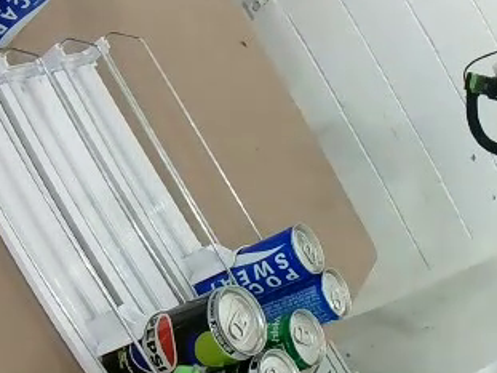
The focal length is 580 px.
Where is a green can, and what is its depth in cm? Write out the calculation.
Pixel: (298, 333)
Endpoints: (284, 315), (309, 365)
Size in the image = √((309 − 284)² + (365 − 315)²) = 56 px
Physical size ≈ 4.7 cm
Depth = focal length × physical size ÷ size in the image = 580 × 4.7 ÷ 56 = 48.7 cm
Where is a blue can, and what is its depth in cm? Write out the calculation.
Pixel: (278, 261)
Endpoints: (248, 244), (269, 294)
Size in the image = √((269 − 248)² + (294 − 244)²) = 54 px
Physical size ≈ 5.2 cm
Depth = focal length × physical size ÷ size in the image = 580 × 5.2 ÷ 54 = 55.9 cm
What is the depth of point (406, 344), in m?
2.037
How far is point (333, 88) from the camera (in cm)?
193.4
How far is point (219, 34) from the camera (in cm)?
90.2
